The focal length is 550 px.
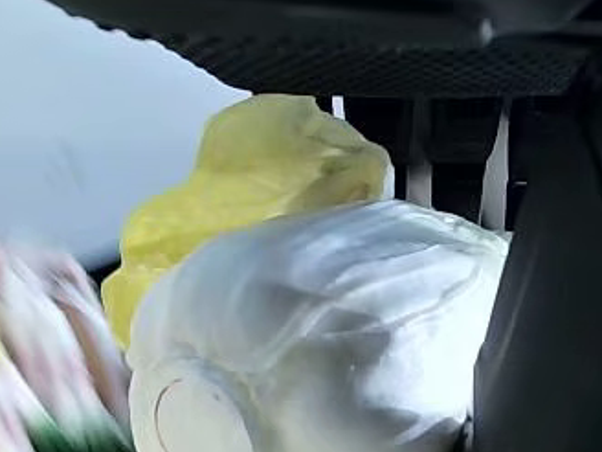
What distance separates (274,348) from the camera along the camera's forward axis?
0.270ft

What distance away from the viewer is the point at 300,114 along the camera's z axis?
0.380 feet

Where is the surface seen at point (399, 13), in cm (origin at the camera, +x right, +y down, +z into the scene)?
(0.9, -2.0, 5.3)

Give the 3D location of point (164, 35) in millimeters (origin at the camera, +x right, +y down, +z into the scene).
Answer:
(-14, -20, 65)

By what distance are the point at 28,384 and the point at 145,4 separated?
44.3 cm

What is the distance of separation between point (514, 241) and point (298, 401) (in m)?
0.039

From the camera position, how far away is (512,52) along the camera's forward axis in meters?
0.058

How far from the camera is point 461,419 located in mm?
78

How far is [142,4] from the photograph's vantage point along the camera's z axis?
60 millimetres

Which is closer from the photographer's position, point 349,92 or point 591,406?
point 591,406

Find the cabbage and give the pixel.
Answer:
[294,379]

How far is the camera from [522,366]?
58mm

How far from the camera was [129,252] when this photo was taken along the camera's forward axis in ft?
0.407

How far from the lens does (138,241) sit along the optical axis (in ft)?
0.405

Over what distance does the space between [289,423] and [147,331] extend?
0.097 feet

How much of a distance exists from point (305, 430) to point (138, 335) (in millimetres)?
35

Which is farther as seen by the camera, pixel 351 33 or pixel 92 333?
pixel 92 333

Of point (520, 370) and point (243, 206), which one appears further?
point (243, 206)
